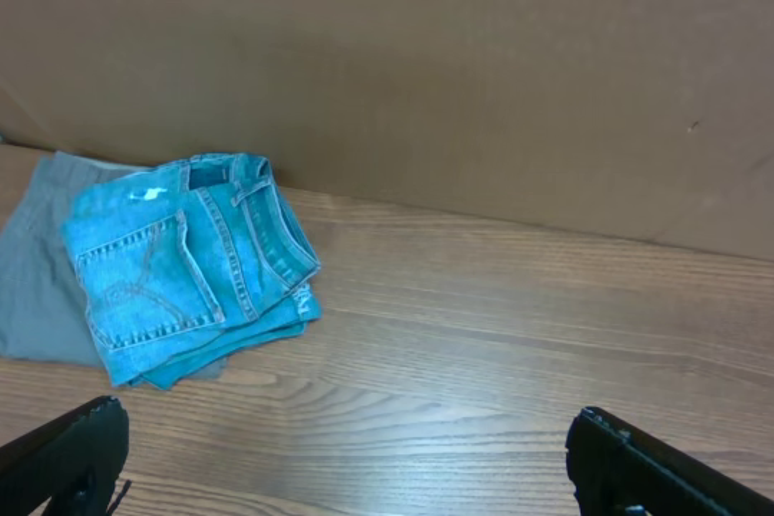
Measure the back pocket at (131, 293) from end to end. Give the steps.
Physical size ≈ 11.9 cm
Endpoints: (87, 311), (196, 268)
Size in the image = √((196 − 87)² + (311 − 268)²) = 117 px
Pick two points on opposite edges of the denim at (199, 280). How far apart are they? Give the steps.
Physical size ≈ 23.8 cm
Endpoints: (163, 165), (223, 356)
Size in the image = √((223 − 163)² + (356 − 165)²) = 200 px
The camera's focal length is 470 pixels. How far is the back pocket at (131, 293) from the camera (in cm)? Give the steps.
Distance = focal length × physical size / size in the image = 470 × 11.9 / 117 = 47.8 cm
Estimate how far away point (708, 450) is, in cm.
52.4
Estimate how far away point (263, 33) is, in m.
0.411
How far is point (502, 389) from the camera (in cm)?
54.3
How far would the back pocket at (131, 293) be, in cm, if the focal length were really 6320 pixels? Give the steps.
Distance = focal length × physical size / size in the image = 6320 × 11.9 / 117 = 642.8 cm
